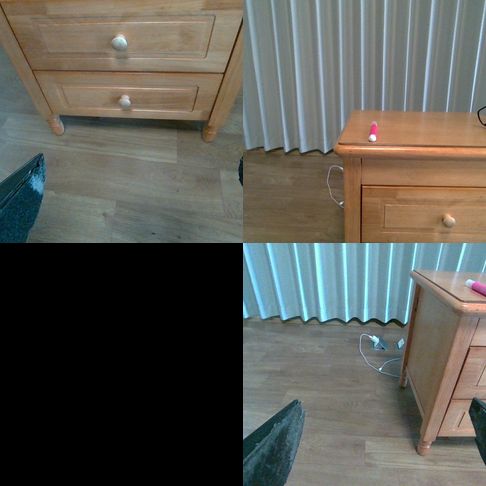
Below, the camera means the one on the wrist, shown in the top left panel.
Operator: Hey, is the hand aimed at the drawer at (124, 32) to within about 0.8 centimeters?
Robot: no
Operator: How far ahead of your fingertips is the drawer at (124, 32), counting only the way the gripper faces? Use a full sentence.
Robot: The axial distance from the jaws to the drawer at (124, 32) is 31.9 centimeters.
